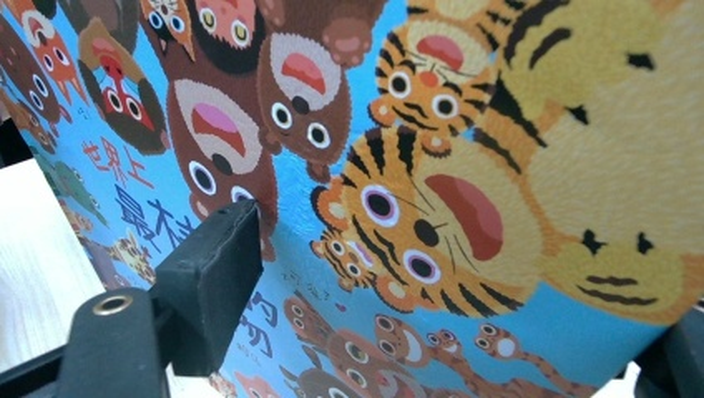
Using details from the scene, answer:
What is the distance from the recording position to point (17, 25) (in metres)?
0.137

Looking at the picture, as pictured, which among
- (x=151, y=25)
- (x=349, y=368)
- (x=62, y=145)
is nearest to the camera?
(x=151, y=25)

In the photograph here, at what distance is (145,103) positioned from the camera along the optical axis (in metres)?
0.101

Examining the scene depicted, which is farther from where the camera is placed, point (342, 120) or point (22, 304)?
point (22, 304)

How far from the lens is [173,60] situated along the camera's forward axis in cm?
8.6

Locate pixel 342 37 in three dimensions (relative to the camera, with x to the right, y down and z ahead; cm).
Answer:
(-0.2, -3.1, 6.8)

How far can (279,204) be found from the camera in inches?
3.48

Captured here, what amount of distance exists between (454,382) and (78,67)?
5.79 inches

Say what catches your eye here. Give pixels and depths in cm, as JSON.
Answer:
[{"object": "cartoon cover", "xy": [464, 166], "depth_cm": 5.8}]

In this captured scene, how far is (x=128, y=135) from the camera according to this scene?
121mm

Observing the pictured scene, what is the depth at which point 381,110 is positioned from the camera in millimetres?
71

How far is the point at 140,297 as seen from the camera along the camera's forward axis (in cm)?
6.3

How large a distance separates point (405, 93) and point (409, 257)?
0.110 feet

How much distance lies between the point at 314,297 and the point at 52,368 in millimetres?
57

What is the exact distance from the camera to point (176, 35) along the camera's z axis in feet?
0.267

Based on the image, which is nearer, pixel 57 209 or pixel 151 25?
pixel 151 25

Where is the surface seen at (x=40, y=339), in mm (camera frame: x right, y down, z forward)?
(-229, 104, 264)
